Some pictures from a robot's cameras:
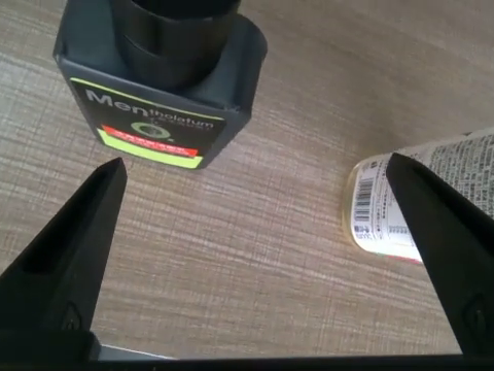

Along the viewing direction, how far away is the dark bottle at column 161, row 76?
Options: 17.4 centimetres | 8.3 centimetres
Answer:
8.3 centimetres
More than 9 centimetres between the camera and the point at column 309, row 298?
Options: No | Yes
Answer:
Yes
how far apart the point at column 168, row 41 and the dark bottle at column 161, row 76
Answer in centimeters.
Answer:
1.4 centimetres
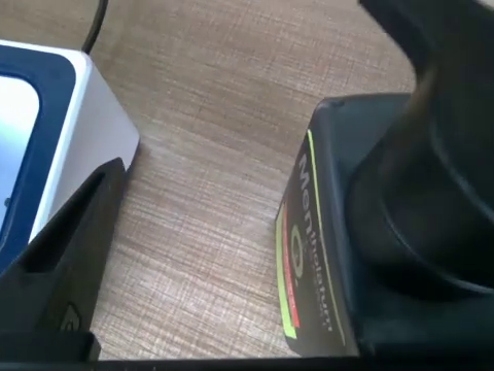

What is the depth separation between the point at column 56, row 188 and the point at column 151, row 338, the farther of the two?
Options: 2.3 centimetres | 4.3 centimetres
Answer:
4.3 centimetres
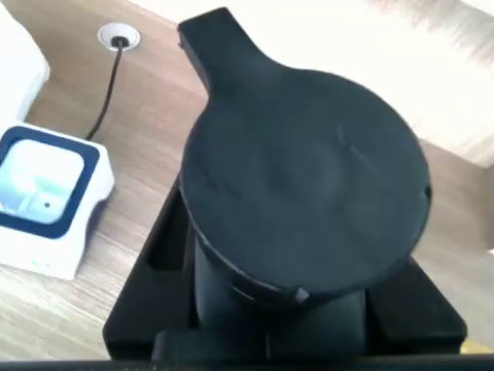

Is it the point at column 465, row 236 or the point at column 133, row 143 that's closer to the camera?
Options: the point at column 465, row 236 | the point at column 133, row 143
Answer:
the point at column 133, row 143
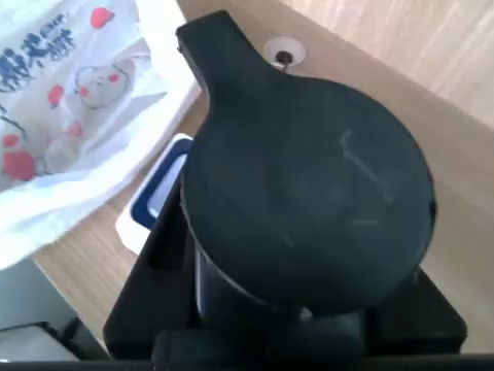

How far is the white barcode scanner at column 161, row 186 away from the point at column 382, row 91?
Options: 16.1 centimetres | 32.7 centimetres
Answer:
32.7 centimetres
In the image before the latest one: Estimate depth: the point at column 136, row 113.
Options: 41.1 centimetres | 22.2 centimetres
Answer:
41.1 centimetres
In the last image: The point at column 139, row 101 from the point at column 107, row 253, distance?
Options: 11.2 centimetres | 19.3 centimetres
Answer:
19.3 centimetres
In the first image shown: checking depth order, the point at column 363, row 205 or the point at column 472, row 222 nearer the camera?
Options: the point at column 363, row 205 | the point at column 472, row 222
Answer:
the point at column 472, row 222
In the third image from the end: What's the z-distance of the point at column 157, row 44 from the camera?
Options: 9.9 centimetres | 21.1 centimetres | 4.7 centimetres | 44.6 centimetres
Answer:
21.1 centimetres
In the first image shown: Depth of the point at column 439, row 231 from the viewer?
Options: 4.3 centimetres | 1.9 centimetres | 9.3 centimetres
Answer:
9.3 centimetres
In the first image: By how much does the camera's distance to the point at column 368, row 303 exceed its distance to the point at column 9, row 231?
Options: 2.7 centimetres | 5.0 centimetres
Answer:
5.0 centimetres
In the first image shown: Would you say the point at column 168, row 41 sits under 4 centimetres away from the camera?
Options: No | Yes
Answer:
No
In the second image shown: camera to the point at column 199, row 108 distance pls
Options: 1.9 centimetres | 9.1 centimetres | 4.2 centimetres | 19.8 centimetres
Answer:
19.8 centimetres
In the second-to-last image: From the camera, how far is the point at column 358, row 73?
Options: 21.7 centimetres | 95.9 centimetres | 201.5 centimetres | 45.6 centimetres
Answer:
45.6 centimetres
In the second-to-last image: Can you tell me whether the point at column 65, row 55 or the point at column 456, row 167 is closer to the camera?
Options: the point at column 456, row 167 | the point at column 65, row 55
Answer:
the point at column 65, row 55
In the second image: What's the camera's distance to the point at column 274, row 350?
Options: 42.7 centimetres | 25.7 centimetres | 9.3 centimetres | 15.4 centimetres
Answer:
15.4 centimetres
